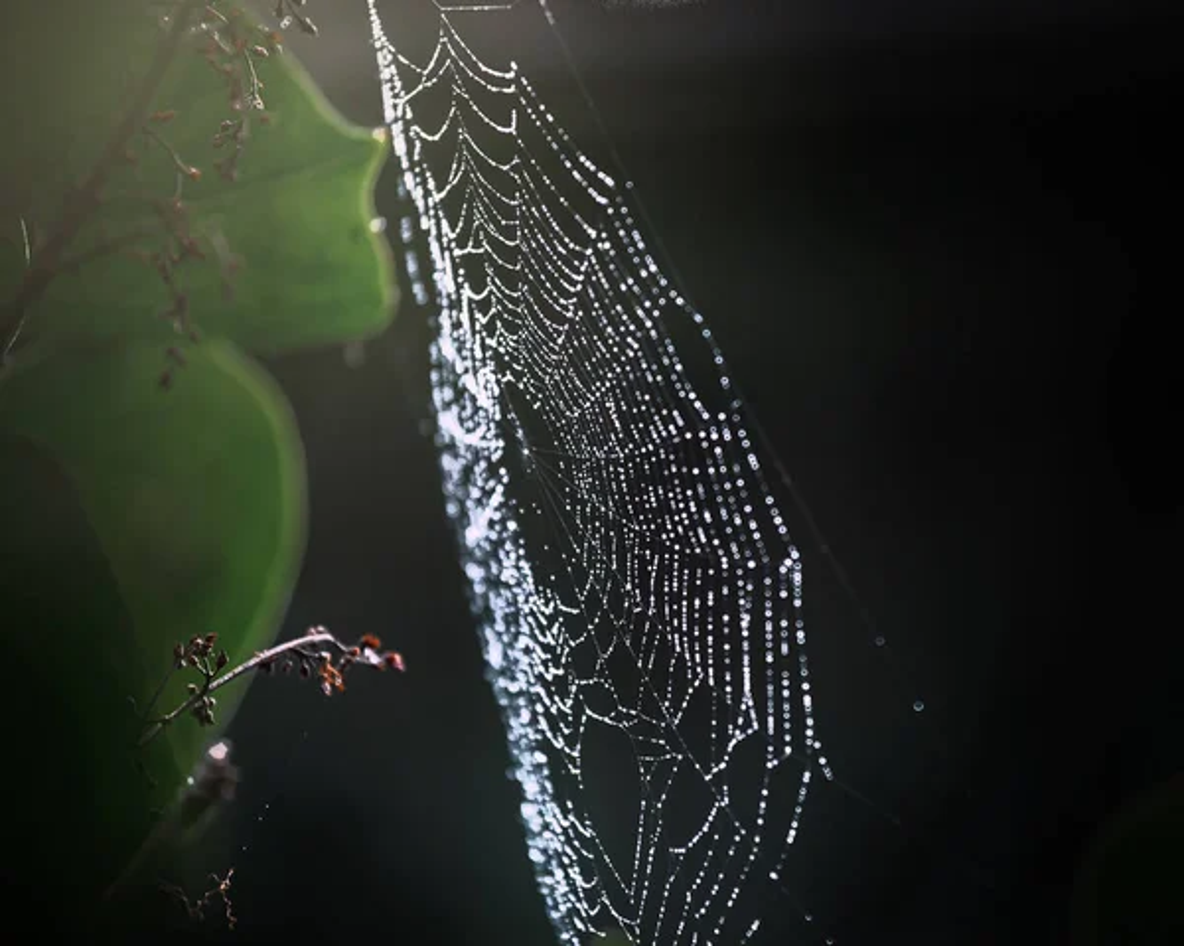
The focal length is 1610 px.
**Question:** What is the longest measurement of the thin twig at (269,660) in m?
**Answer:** 0.060

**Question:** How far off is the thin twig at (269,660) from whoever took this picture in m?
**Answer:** 0.364

